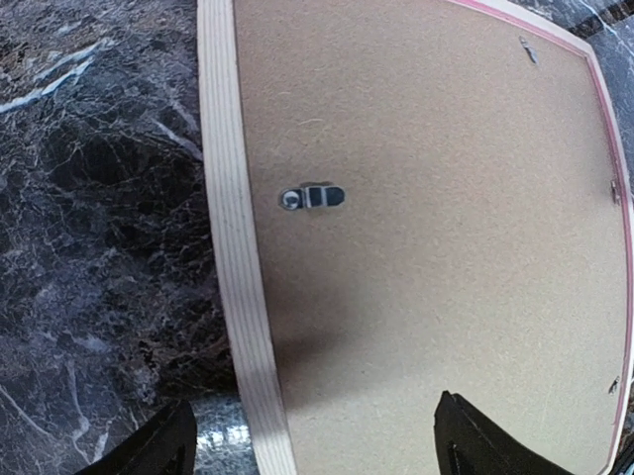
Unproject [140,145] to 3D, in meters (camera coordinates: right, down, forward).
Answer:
(-0.067, -0.037, 0.120)

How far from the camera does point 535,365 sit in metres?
0.16

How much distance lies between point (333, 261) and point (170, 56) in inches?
4.38

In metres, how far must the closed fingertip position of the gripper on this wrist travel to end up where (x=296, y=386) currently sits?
0.03

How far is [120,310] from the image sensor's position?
0.12m

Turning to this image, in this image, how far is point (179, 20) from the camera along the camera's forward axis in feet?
0.41

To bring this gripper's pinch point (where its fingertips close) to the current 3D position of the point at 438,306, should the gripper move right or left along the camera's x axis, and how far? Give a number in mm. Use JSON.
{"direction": "right", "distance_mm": 55}

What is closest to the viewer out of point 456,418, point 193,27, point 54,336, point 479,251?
point 456,418

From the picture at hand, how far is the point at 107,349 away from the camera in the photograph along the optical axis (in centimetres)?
11.2

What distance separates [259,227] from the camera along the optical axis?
0.399 ft

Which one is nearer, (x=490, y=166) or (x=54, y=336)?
(x=54, y=336)

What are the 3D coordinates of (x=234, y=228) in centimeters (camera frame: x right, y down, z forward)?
(-2.5, -0.4, 11.4)

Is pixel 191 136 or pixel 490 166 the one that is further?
pixel 490 166

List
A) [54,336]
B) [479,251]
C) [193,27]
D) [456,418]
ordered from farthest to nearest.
[479,251], [193,27], [54,336], [456,418]

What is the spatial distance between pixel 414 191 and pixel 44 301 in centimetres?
16.2

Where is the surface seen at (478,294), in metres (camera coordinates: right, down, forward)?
(0.082, 0.027, 0.148)

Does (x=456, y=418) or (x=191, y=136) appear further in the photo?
(x=191, y=136)

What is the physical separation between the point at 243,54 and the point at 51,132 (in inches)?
3.44

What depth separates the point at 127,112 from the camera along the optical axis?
0.12 metres

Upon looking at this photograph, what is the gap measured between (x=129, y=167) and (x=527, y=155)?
0.668 feet

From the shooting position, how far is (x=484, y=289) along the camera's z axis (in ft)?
0.49

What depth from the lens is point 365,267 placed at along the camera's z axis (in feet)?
0.43

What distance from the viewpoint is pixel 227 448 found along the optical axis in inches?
4.84

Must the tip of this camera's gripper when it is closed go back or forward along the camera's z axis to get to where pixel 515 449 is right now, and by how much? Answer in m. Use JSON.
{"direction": "back", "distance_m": 0.037}

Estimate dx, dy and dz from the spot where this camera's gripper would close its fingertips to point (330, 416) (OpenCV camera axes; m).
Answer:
(0.006, 0.018, 0.032)

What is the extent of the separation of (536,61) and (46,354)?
0.33 meters

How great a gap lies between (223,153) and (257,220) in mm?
27
